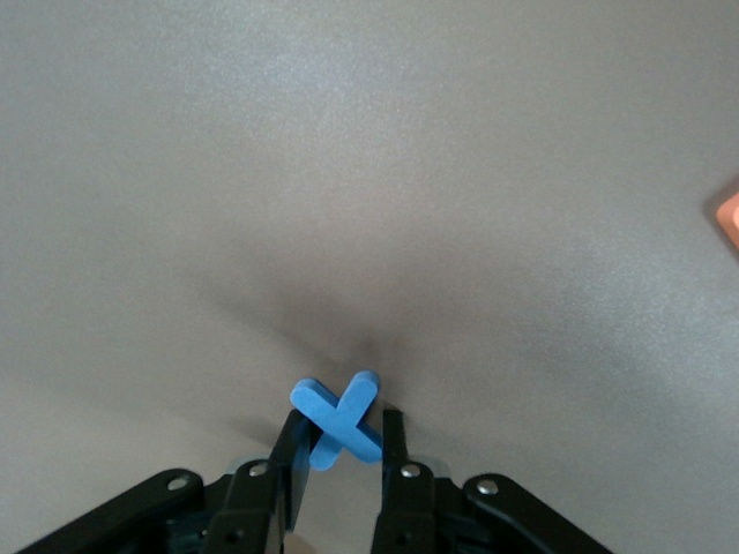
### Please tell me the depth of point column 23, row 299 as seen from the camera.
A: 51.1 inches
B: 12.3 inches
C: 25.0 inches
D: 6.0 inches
D

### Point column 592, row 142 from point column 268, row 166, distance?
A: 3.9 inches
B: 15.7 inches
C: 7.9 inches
A

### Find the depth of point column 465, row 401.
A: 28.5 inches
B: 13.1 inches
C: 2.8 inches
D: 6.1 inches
D

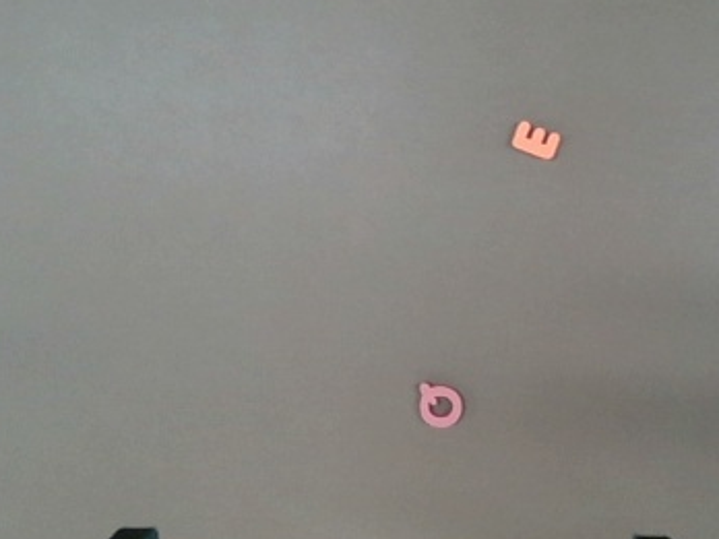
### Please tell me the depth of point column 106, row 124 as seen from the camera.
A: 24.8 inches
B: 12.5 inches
A

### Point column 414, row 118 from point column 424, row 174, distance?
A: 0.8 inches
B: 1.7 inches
B

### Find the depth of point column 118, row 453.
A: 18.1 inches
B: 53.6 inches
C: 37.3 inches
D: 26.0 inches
D

